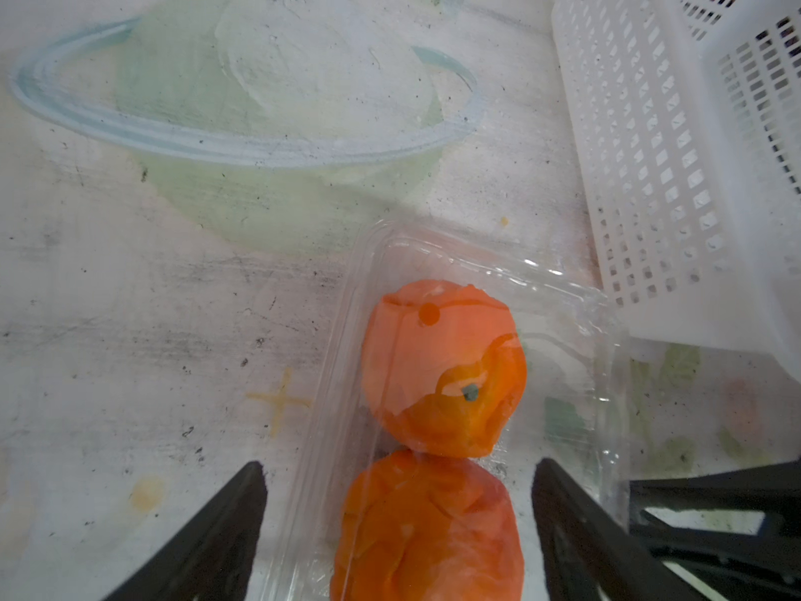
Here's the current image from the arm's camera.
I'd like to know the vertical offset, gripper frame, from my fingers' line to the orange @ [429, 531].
Jog 4.0 cm down.
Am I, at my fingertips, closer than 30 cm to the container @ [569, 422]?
yes
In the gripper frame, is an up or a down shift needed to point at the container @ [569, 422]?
Shift down.
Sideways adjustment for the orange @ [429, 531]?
Best guess: 0.9 cm right.
